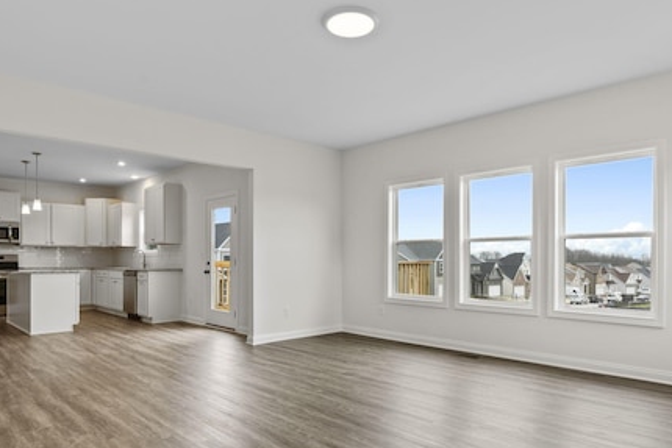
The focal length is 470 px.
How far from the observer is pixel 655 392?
378 cm

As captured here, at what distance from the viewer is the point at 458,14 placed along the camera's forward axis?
3.20m

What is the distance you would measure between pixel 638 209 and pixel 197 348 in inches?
197

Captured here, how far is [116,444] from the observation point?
2805mm

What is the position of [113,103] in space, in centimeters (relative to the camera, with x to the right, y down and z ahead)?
(-224, -120, 488)

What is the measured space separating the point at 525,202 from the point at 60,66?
15.3 feet

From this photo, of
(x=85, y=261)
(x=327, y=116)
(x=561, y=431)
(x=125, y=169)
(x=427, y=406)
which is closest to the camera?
(x=561, y=431)

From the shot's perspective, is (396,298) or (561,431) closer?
(561,431)

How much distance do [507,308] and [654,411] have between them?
191cm

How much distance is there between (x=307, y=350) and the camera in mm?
5606

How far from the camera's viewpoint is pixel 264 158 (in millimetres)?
6275

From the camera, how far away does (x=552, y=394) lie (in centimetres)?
376

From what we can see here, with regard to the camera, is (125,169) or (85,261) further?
(85,261)

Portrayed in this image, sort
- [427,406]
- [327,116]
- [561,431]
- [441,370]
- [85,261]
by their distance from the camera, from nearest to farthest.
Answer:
[561,431] → [427,406] → [441,370] → [327,116] → [85,261]

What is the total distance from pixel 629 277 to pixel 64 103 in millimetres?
5541

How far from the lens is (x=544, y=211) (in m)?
4.93

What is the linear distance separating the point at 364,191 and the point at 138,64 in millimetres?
3562

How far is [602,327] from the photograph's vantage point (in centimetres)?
444

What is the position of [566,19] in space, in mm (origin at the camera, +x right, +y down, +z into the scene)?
(1564, -1381, 3250)

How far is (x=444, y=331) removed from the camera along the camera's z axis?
18.8ft

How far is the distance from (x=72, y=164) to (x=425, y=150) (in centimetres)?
595

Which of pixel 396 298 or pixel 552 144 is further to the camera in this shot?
pixel 396 298

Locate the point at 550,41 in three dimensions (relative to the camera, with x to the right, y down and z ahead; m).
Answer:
(1.60, -1.36, 3.57)
